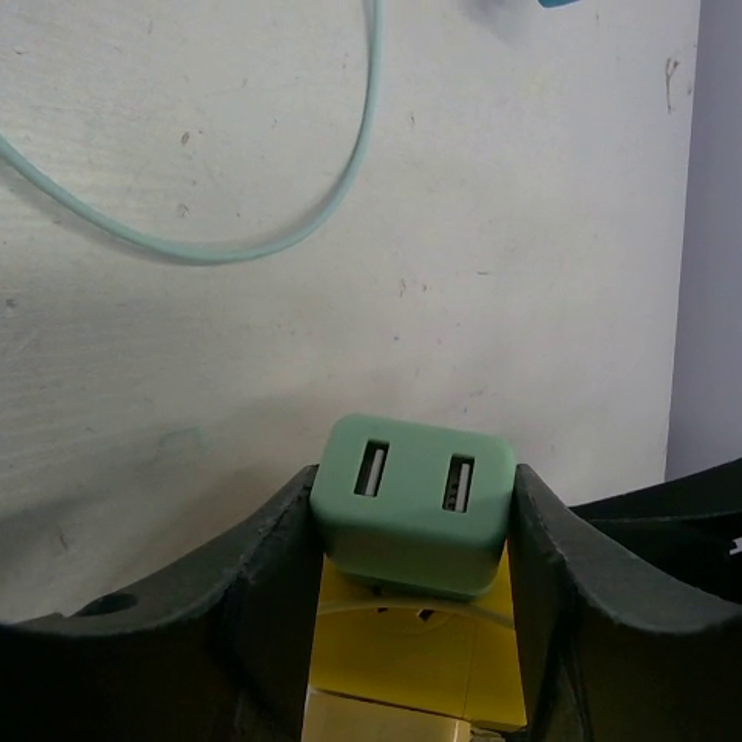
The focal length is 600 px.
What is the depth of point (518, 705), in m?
0.144
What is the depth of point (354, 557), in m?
0.129
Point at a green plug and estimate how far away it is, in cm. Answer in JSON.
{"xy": [410, 498], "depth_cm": 12.0}
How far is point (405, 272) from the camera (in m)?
0.241
